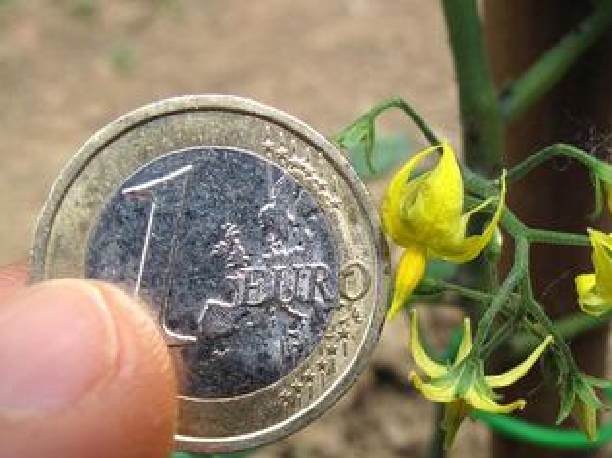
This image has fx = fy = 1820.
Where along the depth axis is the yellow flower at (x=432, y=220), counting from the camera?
roughly 11.2 centimetres
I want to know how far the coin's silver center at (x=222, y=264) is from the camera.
roughly 12.1 centimetres
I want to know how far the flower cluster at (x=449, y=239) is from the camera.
roughly 11.3 centimetres
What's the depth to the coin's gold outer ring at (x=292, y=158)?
roughly 11.9 centimetres
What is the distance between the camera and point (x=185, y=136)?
roughly 11.9 centimetres
